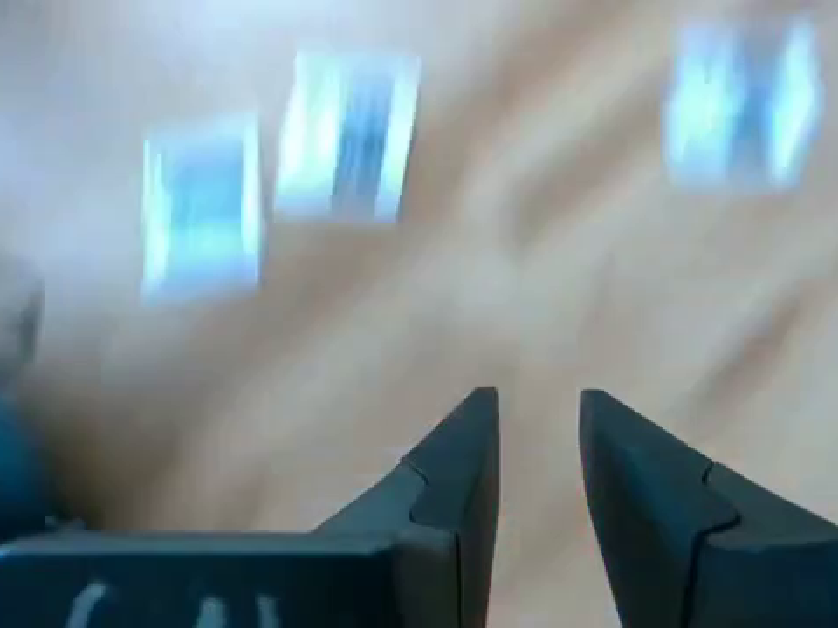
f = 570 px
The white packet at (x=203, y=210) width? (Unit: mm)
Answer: approx. 53 millimeters
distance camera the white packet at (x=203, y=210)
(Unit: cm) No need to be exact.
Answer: approx. 25 centimeters
